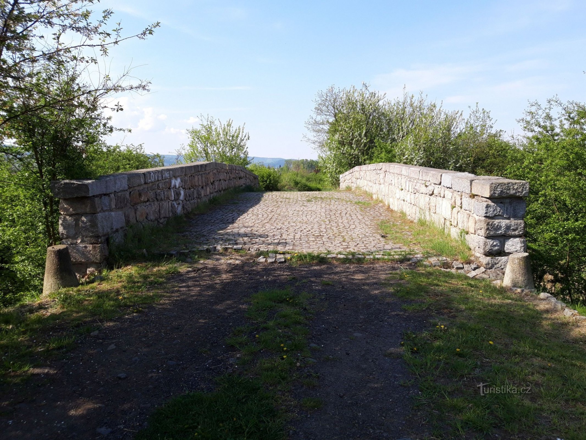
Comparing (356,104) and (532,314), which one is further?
(356,104)

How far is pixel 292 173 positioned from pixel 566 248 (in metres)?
21.0

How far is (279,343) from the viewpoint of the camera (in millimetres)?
3453

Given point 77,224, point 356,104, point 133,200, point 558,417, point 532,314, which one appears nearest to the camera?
point 558,417

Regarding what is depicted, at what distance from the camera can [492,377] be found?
9.64 ft

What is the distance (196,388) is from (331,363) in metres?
1.07

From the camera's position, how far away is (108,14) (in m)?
5.00

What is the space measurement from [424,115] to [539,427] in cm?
2130

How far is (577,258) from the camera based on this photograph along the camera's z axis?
771cm

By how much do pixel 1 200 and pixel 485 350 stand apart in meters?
8.09

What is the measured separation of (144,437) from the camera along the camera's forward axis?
239cm

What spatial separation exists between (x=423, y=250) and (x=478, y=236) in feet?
3.41

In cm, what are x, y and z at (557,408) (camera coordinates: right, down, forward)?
(176, 125, 261)

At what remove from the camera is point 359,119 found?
903 inches

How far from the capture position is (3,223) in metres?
7.37

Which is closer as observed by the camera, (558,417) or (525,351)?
(558,417)

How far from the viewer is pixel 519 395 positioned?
2752 millimetres

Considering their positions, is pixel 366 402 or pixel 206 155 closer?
pixel 366 402

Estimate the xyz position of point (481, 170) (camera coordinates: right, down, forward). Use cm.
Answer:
(895, -233, 1866)

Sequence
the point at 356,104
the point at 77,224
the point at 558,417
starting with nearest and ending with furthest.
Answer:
the point at 558,417
the point at 77,224
the point at 356,104

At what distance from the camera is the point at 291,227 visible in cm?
819

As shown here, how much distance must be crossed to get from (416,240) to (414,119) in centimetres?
1739

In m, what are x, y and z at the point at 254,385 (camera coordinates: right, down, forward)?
(-0.28, 1.20, 2.86)
